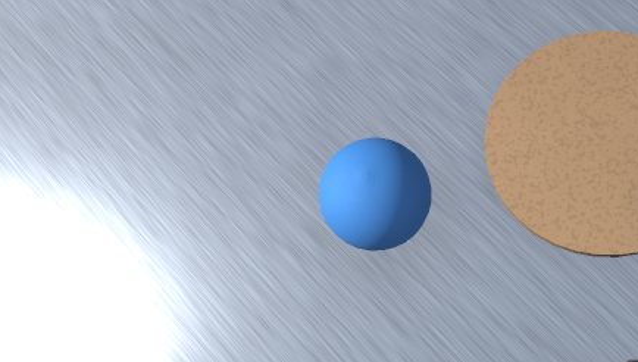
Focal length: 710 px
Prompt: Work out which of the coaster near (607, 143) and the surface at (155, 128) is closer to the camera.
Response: the coaster near (607, 143)

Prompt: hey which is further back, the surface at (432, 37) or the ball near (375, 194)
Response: the surface at (432, 37)

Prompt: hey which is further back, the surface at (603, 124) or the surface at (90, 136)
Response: the surface at (90, 136)

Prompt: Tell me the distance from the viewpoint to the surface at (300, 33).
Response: 0.326 m

